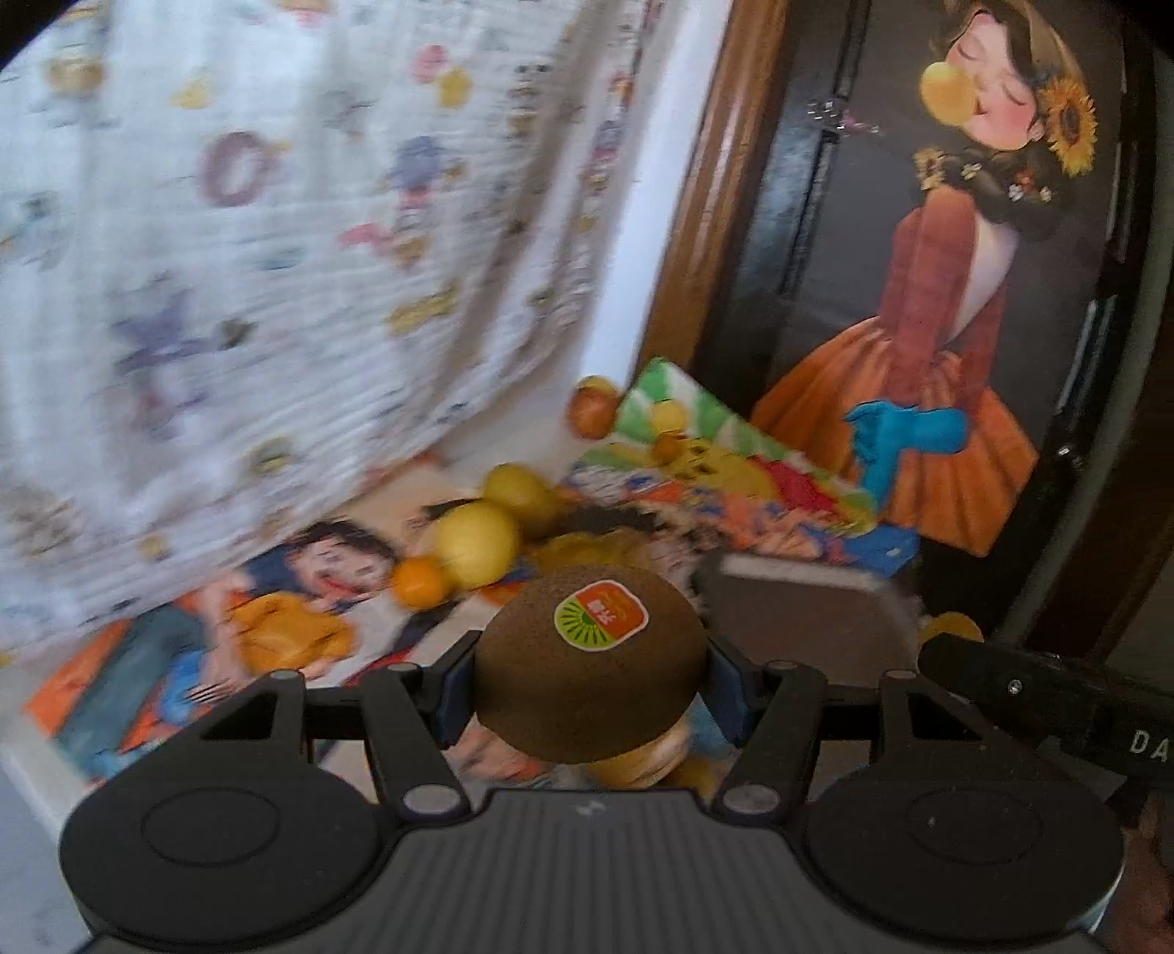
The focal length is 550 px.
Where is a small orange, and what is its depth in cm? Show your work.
Location: (417, 584)
Opposite edges: (405, 558), (431, 607)
Size in pixels = sqrt((431 - 405)^2 + (607 - 558)^2) = 55 px
Physical size: about 3.5 cm
Depth = focal length * physical size / size in pixels = 550 * 3.5 / 55 = 35.0 cm
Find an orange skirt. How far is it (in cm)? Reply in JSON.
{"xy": [960, 498], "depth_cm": 90.3}
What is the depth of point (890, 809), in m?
0.05
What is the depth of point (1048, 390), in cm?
76.7
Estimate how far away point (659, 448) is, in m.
0.66
